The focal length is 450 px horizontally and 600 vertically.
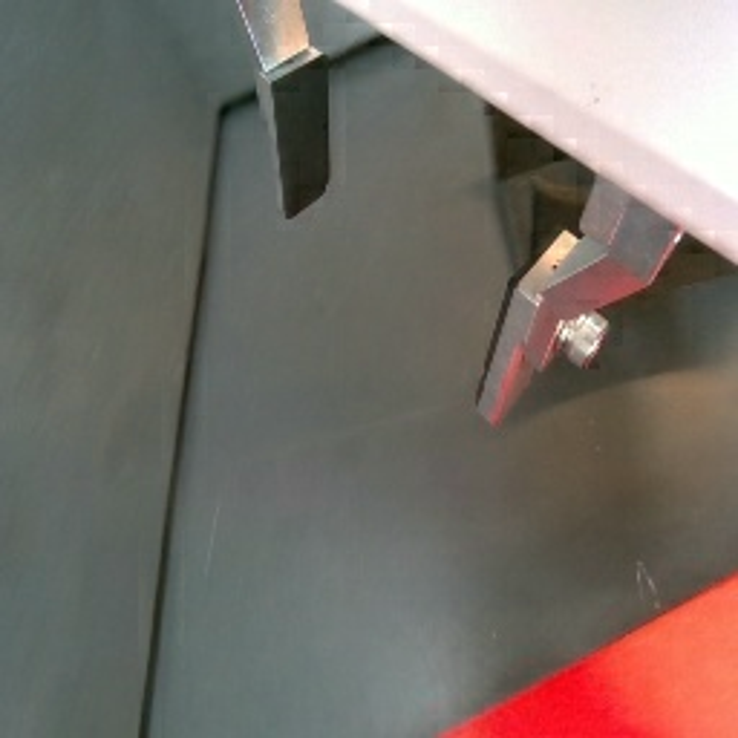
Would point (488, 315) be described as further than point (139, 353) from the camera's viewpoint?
No

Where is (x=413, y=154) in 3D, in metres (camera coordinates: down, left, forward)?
(-0.113, -0.037, 0.311)

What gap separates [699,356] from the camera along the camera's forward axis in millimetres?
208

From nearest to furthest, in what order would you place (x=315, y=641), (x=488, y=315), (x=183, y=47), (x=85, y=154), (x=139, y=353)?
(x=315, y=641) < (x=488, y=315) < (x=139, y=353) < (x=85, y=154) < (x=183, y=47)

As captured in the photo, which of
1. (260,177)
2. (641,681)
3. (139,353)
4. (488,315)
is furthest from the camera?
(260,177)

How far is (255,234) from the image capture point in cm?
32.6

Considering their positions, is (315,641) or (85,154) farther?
(85,154)

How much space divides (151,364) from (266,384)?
0.237 ft

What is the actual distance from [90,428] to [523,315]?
232mm

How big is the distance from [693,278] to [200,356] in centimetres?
28.2

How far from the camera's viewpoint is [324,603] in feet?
0.71

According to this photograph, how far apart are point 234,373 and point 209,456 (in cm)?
4.3

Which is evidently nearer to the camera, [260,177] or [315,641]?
[315,641]

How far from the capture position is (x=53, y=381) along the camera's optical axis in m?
0.24

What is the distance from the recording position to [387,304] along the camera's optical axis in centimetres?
27.1

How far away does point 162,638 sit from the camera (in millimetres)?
233

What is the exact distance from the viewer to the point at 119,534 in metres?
0.23

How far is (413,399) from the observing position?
0.795 feet

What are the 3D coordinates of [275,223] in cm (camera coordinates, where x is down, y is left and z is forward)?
(-8.0, 6.1, 32.5)

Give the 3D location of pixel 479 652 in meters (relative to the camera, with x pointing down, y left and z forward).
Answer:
(0.089, -0.050, 0.190)

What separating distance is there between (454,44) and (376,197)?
23.2cm

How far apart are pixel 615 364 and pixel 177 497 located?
9.53 inches

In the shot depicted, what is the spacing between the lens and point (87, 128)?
0.31 m
